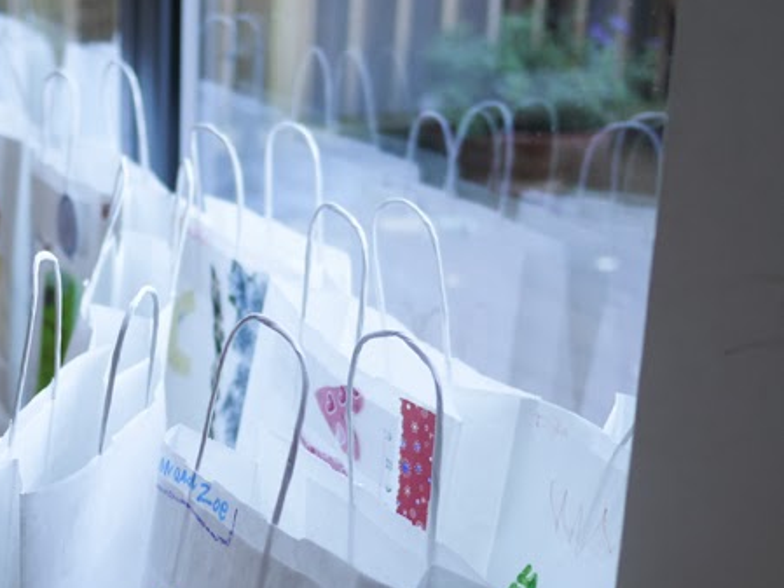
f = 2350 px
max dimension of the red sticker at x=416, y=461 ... 0.06 m
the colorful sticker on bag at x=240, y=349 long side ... 0.11 m
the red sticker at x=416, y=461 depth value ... 1.23 m
